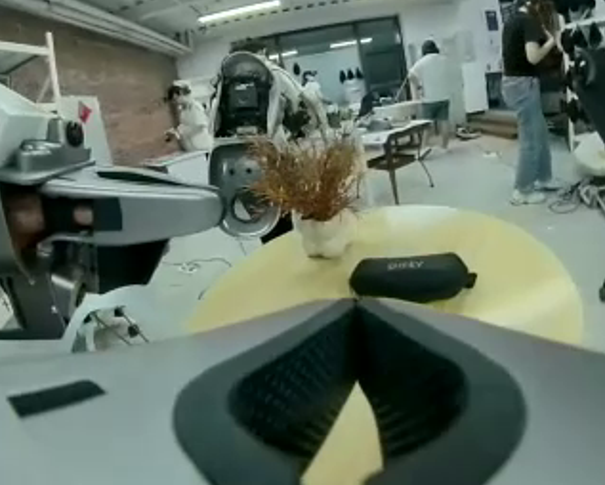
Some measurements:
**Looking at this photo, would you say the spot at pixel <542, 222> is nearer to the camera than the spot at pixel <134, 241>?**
No

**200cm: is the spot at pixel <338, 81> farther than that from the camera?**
Yes

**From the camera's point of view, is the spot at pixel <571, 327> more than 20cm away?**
Yes

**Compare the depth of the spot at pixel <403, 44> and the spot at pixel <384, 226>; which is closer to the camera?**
The spot at pixel <384, 226> sits closer.

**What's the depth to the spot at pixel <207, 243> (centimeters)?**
Somewhere near 272cm.

